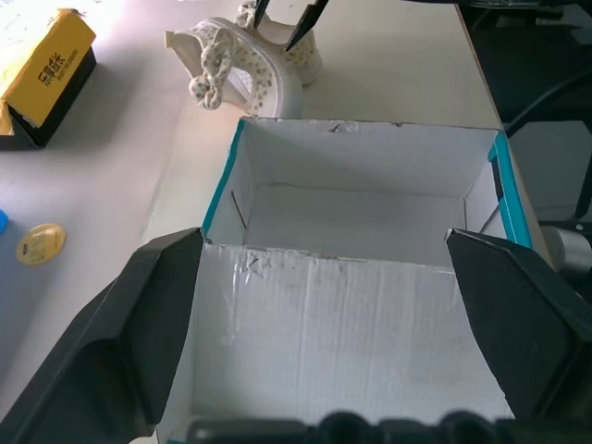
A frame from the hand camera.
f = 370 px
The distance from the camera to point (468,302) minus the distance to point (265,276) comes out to -12.5 cm.
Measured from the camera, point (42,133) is 43.3 cm away.
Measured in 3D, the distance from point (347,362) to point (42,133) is 44.1 cm.
